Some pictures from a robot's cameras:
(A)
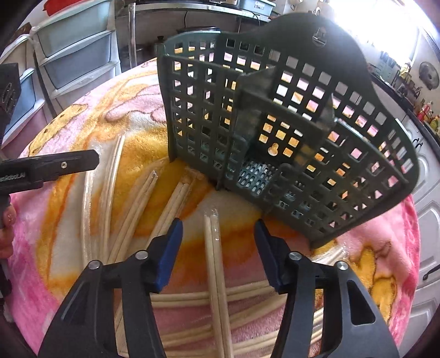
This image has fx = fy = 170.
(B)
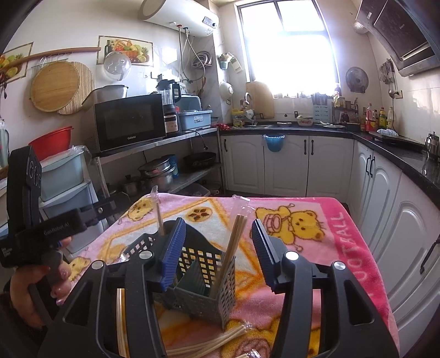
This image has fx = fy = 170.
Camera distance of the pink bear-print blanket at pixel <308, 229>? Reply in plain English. 40.1 cm or so.
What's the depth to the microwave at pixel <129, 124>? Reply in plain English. The depth is 76.6 cm.
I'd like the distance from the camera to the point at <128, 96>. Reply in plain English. Estimated at 109.4 cm.
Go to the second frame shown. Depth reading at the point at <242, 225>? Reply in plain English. Estimated at 20.6 cm.
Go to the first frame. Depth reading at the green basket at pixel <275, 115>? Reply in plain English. 8.0 cm from the camera.
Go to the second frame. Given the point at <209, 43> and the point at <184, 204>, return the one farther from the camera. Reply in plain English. Probably the point at <209, 43>.
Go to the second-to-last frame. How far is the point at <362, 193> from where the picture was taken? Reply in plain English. 7.3 cm.
